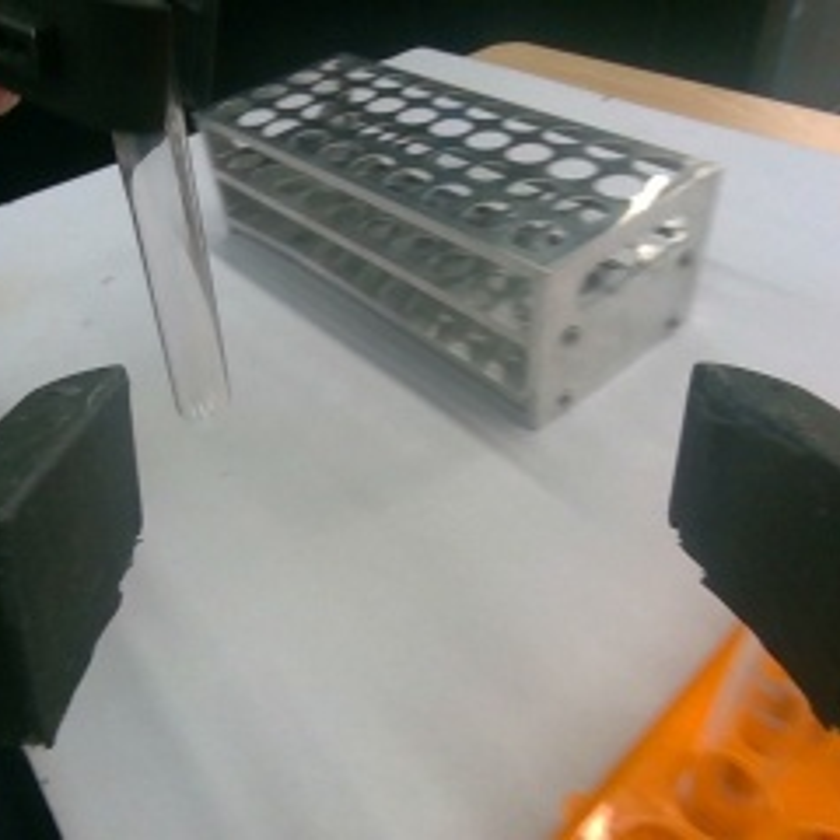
Based on the photo, the length of the silver metal rack near (470, 225) is estimated at 0.255 metres.
Measured from the camera, the silver metal rack near (470, 225) is 0.281 metres away.
